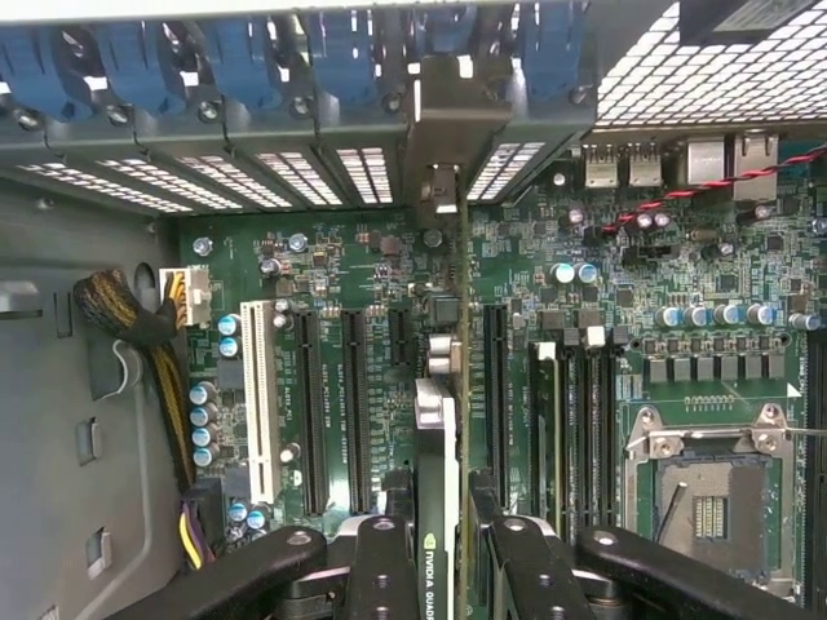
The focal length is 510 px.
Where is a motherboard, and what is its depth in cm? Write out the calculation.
Position in the image: (638, 388)
Opposite edges: (189, 367), (807, 385)
Size in the image = sqrt((807 - 189)**2 + (385 - 367)**2) = 618 px
Real size ~ 27.6 cm
Distance = focal length * real size / size in the image = 510 * 27.6 / 618 = 22.8 cm
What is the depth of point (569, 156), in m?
0.195
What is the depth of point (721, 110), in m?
0.167
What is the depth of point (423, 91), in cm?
10.8
